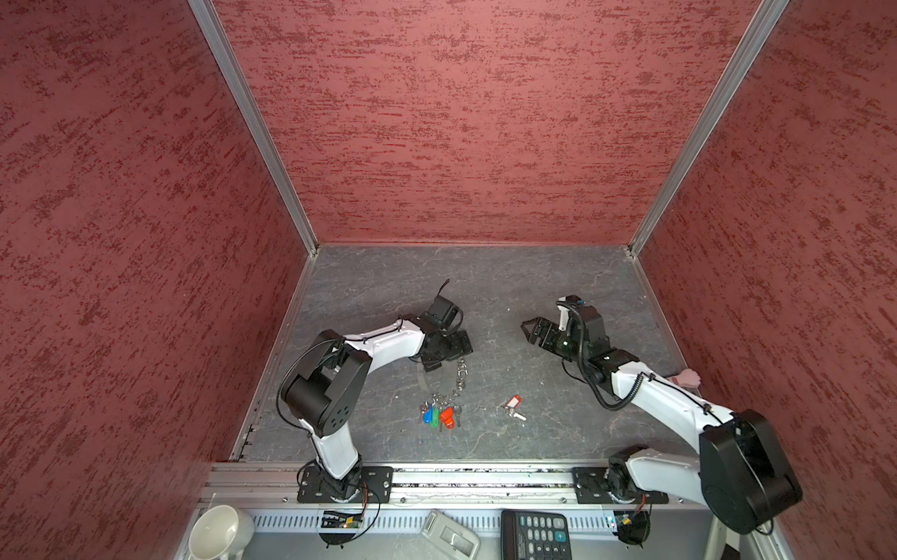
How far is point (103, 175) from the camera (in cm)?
53.4
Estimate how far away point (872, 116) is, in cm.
55.9
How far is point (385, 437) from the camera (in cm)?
81.9
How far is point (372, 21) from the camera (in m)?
0.742
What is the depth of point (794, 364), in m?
0.678
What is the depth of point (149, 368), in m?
0.613
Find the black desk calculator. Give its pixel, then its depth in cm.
(524, 535), 67.5 cm
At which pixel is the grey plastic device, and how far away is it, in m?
(456, 539), 0.681 m
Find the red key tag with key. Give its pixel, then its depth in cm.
(515, 402), 87.2 cm
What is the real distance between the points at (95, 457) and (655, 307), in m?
1.373
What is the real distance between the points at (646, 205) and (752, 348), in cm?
54.5
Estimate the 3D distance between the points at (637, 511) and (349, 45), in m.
1.217
